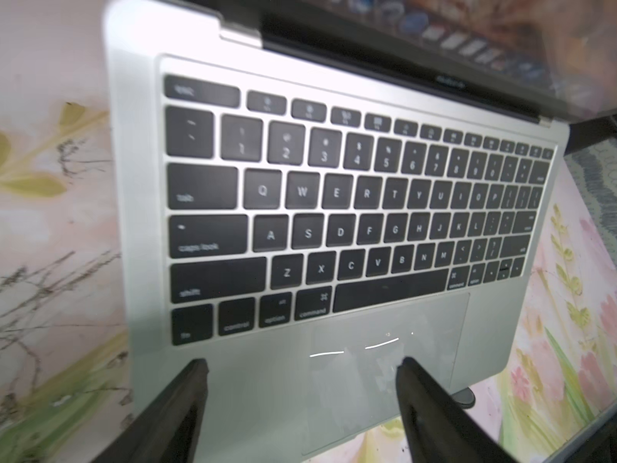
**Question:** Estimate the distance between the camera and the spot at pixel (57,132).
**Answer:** About 6.5 inches

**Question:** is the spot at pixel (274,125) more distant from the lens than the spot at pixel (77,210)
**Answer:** No

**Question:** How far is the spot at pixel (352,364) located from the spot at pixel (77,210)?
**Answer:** About 7.6 inches

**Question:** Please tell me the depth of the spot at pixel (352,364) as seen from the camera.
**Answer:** About 6.4 inches

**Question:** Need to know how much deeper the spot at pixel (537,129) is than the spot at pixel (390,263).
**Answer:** About 1.2 inches

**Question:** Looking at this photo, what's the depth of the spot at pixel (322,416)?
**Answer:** About 6.3 inches

